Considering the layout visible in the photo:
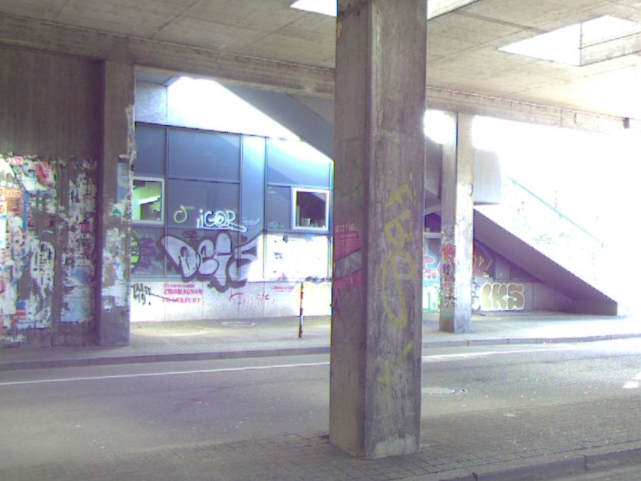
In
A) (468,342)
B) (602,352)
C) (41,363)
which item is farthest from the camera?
(468,342)

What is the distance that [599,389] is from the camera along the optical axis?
7.73 m

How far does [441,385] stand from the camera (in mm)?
8714

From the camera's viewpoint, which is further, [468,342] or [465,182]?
[465,182]

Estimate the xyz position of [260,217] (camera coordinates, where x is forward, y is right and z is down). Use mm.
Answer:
(17698, -1352, -486)

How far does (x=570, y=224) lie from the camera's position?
74.1 feet

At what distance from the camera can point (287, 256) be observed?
18068 millimetres

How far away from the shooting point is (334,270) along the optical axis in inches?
219

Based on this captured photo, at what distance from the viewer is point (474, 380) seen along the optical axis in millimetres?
9046

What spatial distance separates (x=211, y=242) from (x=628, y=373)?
10088mm

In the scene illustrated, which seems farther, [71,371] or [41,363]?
[41,363]

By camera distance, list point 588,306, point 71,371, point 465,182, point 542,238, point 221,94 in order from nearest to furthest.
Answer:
1. point 71,371
2. point 465,182
3. point 221,94
4. point 542,238
5. point 588,306

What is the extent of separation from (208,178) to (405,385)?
32.1 ft

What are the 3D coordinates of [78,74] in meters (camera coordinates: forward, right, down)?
(12.52, -3.84, -2.55)

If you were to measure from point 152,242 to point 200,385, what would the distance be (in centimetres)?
827

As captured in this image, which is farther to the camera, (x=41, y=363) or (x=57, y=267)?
(x=57, y=267)

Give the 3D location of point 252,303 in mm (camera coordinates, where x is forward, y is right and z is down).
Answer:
(17654, -1532, 1397)

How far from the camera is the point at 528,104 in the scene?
1685cm

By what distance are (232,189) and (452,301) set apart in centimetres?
549

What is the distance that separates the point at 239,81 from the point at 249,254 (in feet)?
15.2

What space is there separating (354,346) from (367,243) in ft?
2.26

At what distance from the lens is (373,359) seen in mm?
5215

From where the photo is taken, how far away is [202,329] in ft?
46.9
